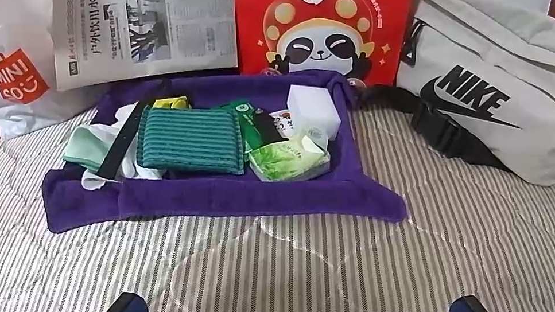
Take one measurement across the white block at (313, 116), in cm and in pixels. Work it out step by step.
True size ≈ 6.2 cm
Edges: (289, 114), (340, 120)
Size in the image = sqrt((340 - 289)^2 + (120 - 114)^2) = 51 px
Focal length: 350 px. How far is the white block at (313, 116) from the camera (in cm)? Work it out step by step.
Distance from the camera = focal length * true size / size in the image = 350 * 6.2 / 51 = 42.5 cm
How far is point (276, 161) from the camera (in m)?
0.369
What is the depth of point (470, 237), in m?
0.336
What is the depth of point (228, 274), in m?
0.308
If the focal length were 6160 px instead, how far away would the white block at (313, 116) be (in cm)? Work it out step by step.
Distance from the camera = focal length * true size / size in the image = 6160 * 6.2 / 51 = 748.9 cm
